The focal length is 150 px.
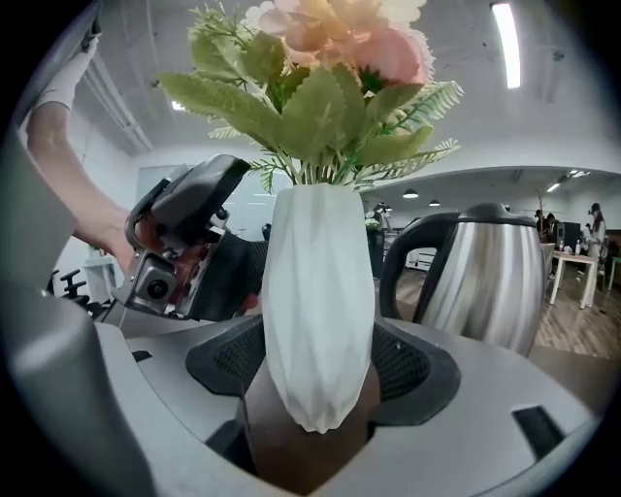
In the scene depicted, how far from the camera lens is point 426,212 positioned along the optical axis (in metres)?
5.84

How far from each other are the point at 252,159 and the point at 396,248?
3.48 metres

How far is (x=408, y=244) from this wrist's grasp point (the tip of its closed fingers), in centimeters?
14.3

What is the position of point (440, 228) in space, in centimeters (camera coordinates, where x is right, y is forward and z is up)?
(13.5, 13.4, 2.1)

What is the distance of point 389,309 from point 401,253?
7.4 centimetres

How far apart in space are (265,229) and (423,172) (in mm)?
3399

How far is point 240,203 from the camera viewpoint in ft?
8.65

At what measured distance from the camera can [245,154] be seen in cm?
261.2

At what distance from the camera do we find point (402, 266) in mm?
171

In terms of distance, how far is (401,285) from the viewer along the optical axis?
6.783 ft

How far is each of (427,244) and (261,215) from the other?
307.7 centimetres

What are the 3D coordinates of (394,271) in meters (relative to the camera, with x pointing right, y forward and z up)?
(0.097, 0.173, -0.029)

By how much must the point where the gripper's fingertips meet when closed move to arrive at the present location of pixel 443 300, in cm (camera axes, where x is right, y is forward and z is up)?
(14.0, 1.5, -0.2)

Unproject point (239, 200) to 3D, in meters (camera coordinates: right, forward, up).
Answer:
(-1.531, 2.619, 0.935)

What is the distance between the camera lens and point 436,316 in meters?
0.13

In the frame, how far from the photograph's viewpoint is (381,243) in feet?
7.94

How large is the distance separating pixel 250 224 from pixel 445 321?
306.1 cm

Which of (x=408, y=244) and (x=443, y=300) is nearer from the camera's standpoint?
(x=443, y=300)

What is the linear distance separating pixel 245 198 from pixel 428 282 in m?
3.15

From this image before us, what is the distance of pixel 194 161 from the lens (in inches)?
82.93

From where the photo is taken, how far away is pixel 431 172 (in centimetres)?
233.5
